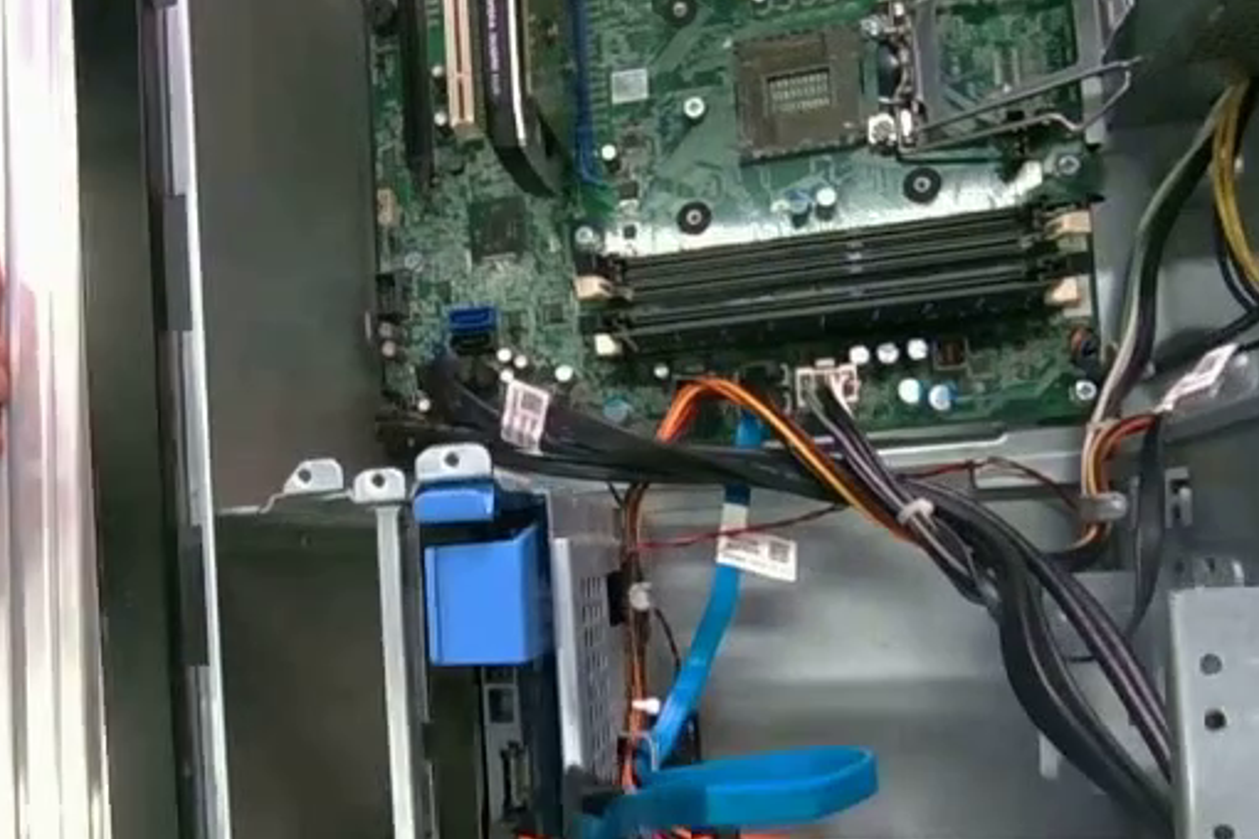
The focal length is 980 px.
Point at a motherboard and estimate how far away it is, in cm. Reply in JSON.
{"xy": [788, 164], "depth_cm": 33.6}
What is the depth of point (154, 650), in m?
0.220
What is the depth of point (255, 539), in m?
0.283
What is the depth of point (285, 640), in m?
0.298
